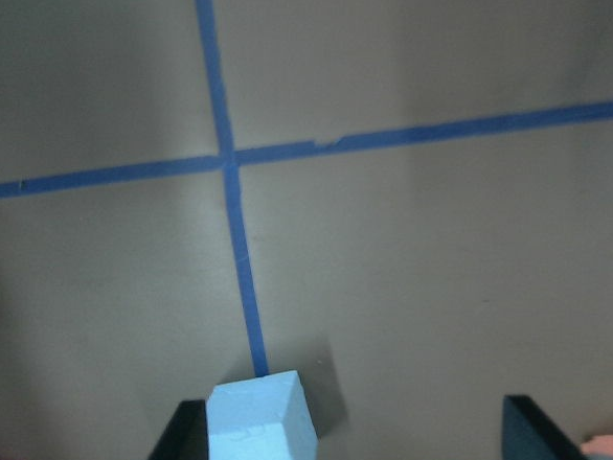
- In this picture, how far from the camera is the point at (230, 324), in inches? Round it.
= 13
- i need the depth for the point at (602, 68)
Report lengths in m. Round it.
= 0.26
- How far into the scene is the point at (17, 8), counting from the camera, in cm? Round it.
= 29
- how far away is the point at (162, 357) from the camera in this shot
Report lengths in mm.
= 345
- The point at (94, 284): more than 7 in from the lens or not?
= yes
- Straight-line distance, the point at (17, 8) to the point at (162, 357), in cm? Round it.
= 24
